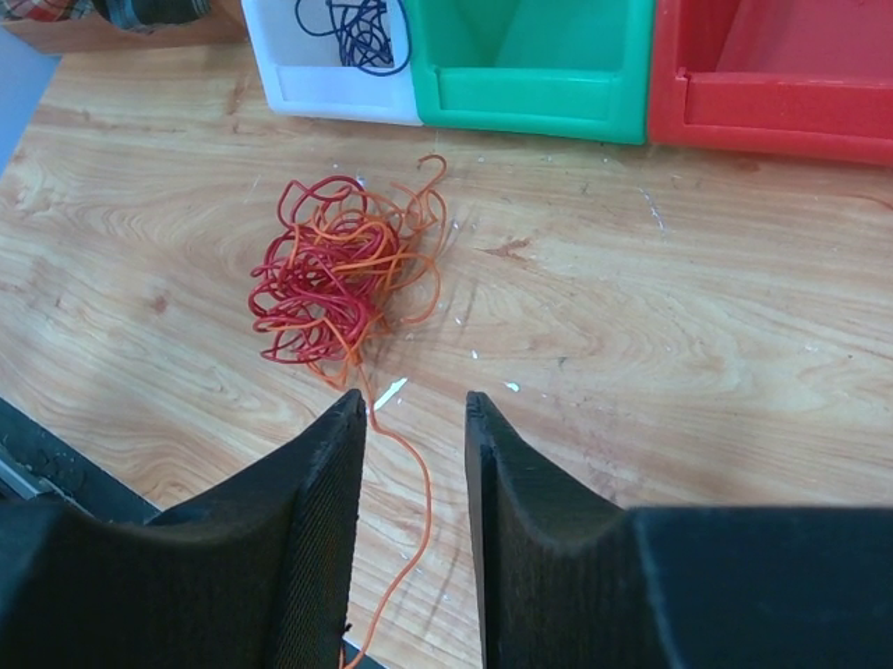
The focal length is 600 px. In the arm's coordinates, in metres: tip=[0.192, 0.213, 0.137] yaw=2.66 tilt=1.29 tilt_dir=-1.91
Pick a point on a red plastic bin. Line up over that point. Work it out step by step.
Red plastic bin: at (888, 82)
Going straight down, the gripper lands at: (565, 479)
Gap right in the image ≈ 0.137 m
Gap up in the image ≈ 0.117 m
Image right, in the arm's axes = (cos(yaw), sin(yaw)) = (cos(2.66), sin(2.66)) = (-0.886, 0.463)
Image up, in the arm's axes = (-sin(yaw), cos(yaw)) = (-0.463, -0.886)
Move = gap right × image right + gap up × image up = 0.137 × (-0.886, 0.463) + 0.117 × (-0.463, -0.886) = (-0.176, -0.040) m
Goal = tip + move = (0.192, 0.213) + (-0.176, -0.040) = (0.016, 0.173) m
Length of the move = √((-0.176)² + (-0.040)²) = 0.180 m
Lined up already (within 0.02 m)? 0.180 ≥ 0.02, so no
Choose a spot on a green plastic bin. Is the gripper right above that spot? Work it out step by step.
Green plastic bin: at (571, 82)
Going straight down, the gripper lands at: (565, 479)
Gap right in the image ≈ 0.031 m
Gap up in the image ≈ 0.162 m
Image right, in the arm's axes = (cos(yaw), sin(yaw)) = (cos(2.66), sin(2.66)) = (-0.886, 0.463)
Image up, in the arm's axes = (-sin(yaw), cos(yaw)) = (-0.463, -0.886)
Move = gap right × image right + gap up × image up = 0.031 × (-0.886, 0.463) + 0.162 × (-0.463, -0.886) = (-0.102, -0.129) m
Goal = tip + move = (0.192, 0.213) + (-0.102, -0.129) = (0.090, 0.084) m
Length of the move = √((-0.102)² + (-0.129)²) = 0.164 m
Lined up (within 0.02 m)? 0.164 ≥ 0.02, so no
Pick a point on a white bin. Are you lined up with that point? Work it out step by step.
White bin: at (313, 87)
Going straight down, the gripper lands at: (565, 479)
Gap right in the image ≈ -0.120 m
Gap up in the image ≈ 0.229 m
Image right, in the arm's axes = (cos(yaw), sin(yaw)) = (cos(2.66), sin(2.66)) = (-0.886, 0.463)
Image up, in the arm's axes = (-sin(yaw), cos(yaw)) = (-0.463, -0.886)
Move = gap right × image right + gap up × image up = -0.120 × (-0.886, 0.463) + 0.229 × (-0.463, -0.886) = (0.000, -0.258) m
Goal = tip + move = (0.192, 0.213) + (0.000, -0.258) = (0.192, -0.045) m
Length of the move = √(0.000² + (-0.258)²) = 0.258 m
Lined up (within 0.02 m)? 0.258 ≥ 0.02, so no
